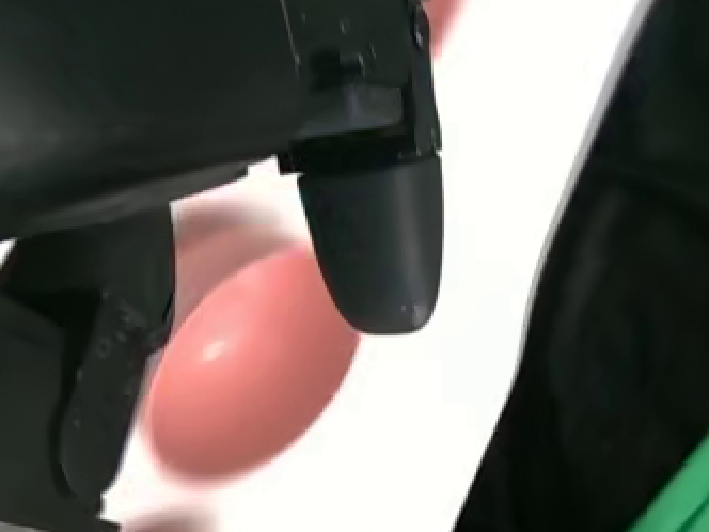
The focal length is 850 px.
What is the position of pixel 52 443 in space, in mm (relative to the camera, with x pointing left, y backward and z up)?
(36, -97, -21)

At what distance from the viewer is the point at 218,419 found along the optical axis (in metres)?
0.386

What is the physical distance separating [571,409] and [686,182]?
299mm

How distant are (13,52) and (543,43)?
0.468 meters

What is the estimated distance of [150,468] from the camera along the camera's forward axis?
43.1 centimetres

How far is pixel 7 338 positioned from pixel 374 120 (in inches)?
2.32

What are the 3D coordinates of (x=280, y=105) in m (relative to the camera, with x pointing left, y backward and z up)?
(0.008, -0.089, 0.016)

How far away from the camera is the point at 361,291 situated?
0.140 metres

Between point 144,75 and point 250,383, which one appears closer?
point 144,75

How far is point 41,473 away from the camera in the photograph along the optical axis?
95 millimetres

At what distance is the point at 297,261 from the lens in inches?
15.13

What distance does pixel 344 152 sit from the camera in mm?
127

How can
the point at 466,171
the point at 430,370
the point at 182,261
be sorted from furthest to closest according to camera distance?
the point at 430,370
the point at 466,171
the point at 182,261

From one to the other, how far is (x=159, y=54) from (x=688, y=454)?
0.969m

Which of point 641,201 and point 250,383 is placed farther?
point 641,201

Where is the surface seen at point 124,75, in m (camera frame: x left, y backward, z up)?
(0.019, -0.072, 0.016)

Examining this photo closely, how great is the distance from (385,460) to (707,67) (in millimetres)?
514

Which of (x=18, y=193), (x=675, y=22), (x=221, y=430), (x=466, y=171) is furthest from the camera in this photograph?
(x=675, y=22)

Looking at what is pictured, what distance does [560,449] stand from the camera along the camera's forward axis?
1.037 metres

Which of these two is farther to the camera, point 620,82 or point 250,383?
point 620,82

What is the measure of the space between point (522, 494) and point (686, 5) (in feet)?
1.975

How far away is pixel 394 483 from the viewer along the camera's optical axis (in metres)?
0.640

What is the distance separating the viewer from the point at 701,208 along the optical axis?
0.873 m
